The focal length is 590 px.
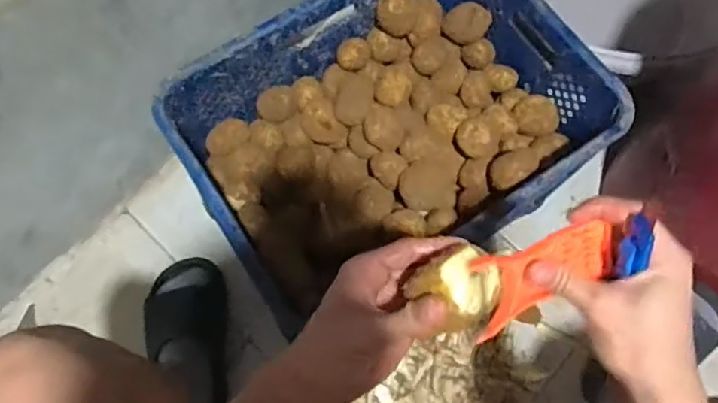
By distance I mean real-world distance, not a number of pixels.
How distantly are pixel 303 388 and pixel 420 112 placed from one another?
536 millimetres

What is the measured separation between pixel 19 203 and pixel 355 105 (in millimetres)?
451

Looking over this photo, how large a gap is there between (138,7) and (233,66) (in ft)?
0.42

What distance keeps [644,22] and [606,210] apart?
90.4 cm

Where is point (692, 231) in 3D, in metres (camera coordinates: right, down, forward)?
(0.437, 0.040, 0.774)

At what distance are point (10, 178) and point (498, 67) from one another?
25.96 inches

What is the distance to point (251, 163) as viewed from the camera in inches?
31.13

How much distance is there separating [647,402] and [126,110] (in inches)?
26.66

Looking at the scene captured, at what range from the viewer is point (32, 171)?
28.39 inches

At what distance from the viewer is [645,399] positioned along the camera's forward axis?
0.37 meters

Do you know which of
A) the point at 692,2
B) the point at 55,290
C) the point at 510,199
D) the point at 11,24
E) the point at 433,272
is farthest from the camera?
the point at 692,2

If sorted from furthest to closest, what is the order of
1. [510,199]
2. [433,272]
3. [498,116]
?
[498,116], [510,199], [433,272]

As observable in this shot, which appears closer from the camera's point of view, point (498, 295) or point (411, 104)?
point (498, 295)

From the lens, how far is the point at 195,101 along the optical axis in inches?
29.58

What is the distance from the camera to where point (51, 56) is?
25.08 inches

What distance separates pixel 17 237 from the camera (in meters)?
0.79

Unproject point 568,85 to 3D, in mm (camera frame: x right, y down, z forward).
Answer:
(286, -159, 806)

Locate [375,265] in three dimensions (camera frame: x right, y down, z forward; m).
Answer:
(0.012, 0.045, 0.418)

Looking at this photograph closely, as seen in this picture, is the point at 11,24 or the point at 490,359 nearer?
the point at 11,24

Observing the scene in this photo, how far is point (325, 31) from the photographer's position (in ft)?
2.64

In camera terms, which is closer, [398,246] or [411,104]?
[398,246]

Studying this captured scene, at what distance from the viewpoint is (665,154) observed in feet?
2.75

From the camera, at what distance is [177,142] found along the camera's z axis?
0.67 meters
